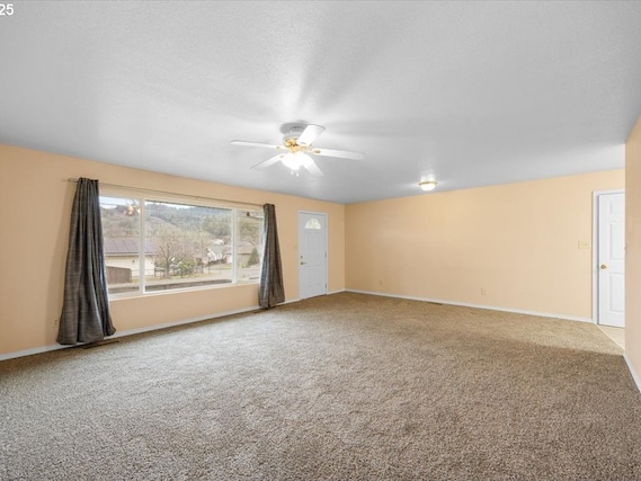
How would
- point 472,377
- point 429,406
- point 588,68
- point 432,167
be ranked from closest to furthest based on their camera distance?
point 588,68 → point 429,406 → point 472,377 → point 432,167

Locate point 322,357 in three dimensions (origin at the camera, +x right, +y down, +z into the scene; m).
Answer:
(0.03, 1.30, 3.33)

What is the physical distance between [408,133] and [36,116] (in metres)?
3.31

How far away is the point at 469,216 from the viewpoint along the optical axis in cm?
587

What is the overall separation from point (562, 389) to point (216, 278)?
485 cm

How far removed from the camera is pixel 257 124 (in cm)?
270

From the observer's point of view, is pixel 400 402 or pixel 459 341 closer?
pixel 400 402

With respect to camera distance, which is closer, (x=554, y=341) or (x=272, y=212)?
(x=554, y=341)

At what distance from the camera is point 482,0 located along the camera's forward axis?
1.35 meters

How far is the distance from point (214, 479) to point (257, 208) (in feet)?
15.7

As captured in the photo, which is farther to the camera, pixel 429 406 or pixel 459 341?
pixel 459 341

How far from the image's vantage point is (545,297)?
501cm

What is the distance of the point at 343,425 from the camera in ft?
6.82

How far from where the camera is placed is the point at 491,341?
12.4ft

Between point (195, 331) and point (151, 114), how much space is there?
3.00 metres

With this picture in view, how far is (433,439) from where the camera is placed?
1.92m

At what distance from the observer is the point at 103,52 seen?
172 cm

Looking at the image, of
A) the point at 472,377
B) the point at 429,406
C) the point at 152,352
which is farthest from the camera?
the point at 152,352

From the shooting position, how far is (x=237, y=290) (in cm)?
554

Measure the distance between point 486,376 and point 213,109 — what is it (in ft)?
11.1

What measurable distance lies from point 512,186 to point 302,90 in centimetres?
481

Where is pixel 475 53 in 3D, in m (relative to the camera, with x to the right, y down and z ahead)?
(0.89, -1.07, 1.72)

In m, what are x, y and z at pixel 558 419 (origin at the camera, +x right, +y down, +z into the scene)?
(1.68, 1.27, 2.11)
